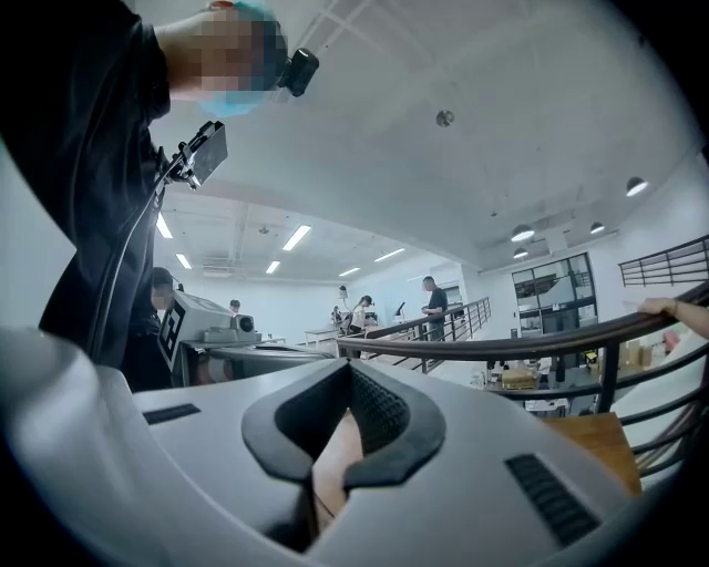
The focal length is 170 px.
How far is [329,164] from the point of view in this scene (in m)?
1.62

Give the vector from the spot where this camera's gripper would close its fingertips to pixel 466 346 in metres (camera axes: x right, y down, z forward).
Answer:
(0.511, 0.239, 0.516)

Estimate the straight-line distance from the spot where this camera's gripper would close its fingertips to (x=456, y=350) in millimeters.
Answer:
769

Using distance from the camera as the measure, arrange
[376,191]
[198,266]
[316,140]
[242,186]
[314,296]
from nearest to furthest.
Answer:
1. [242,186]
2. [316,140]
3. [376,191]
4. [198,266]
5. [314,296]

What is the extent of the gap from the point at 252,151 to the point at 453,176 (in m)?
3.43

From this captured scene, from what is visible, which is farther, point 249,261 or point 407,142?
point 249,261

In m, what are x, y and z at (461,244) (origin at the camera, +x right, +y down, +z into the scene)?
(2.993, -0.967, 4.057)

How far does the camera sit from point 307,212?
1.54 metres

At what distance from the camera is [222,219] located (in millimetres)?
3268

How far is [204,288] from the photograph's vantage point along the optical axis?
4929 millimetres

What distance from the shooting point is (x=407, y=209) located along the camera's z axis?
2441 mm

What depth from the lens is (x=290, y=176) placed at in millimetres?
1308

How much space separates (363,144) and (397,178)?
75.5cm

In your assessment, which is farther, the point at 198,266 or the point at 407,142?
the point at 198,266

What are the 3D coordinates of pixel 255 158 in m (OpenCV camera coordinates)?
(-0.814, -1.021, 1.121)

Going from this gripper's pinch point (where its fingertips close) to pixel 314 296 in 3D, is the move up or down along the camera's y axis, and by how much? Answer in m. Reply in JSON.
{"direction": "down", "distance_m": 0.672}

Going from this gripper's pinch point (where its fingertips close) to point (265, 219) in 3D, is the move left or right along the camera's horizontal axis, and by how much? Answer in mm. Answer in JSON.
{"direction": "left", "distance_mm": 2164}

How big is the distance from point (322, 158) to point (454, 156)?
7.938 ft

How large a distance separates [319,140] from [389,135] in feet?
3.60

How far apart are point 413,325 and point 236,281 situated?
20.808 feet

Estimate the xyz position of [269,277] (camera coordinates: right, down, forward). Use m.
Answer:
(-3.318, -0.087, 6.400)

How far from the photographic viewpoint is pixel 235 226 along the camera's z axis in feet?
11.99

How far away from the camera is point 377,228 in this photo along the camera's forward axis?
2.06 meters

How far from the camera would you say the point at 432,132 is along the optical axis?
188.1cm

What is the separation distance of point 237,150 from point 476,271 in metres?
7.56

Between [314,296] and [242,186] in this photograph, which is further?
[314,296]

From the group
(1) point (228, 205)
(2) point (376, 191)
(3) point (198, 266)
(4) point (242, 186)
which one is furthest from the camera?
(3) point (198, 266)
